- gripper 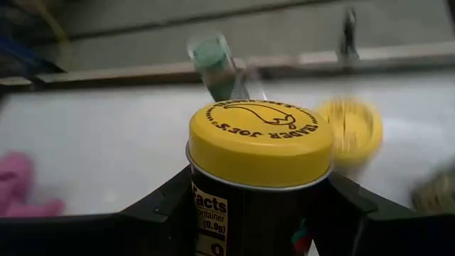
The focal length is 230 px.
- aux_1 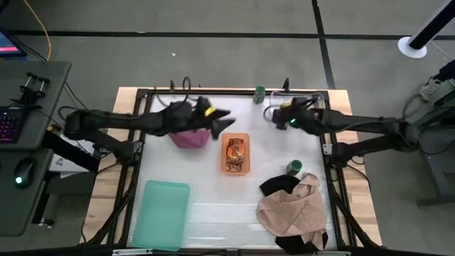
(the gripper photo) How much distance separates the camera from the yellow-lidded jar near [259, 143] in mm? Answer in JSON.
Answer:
{"value_mm": 64}
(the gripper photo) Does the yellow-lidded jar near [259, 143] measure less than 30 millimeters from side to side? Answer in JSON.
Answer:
{"value": false}
